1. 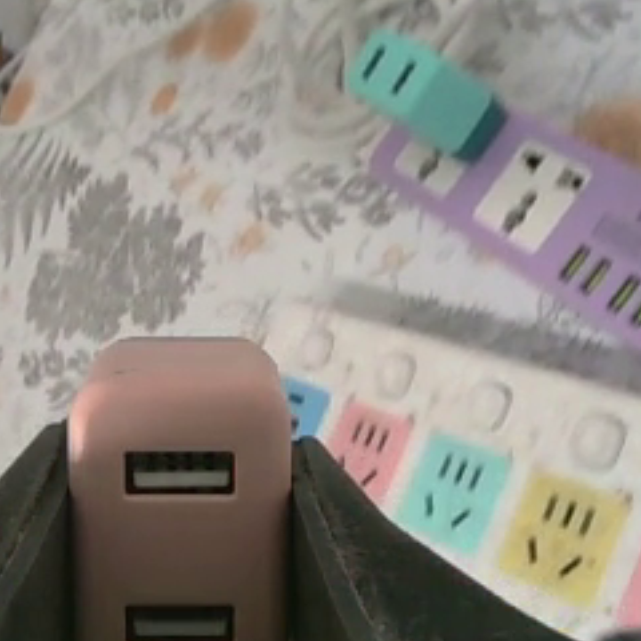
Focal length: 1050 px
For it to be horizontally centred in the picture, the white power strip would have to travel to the left.
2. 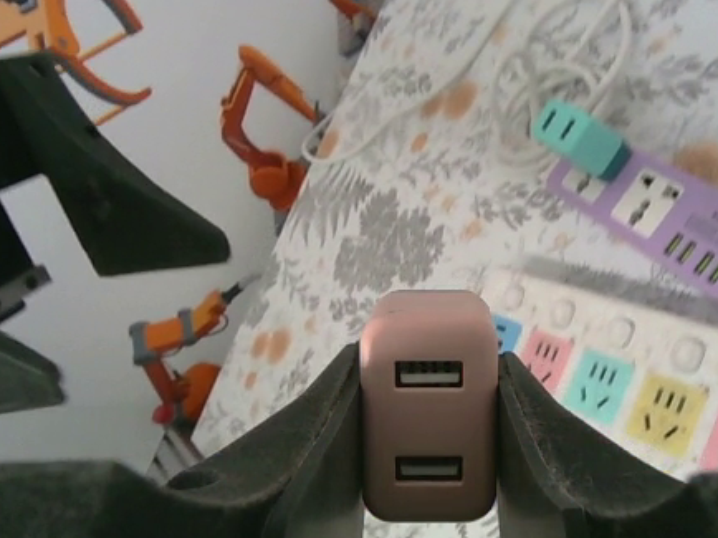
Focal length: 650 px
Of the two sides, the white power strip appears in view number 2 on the right.
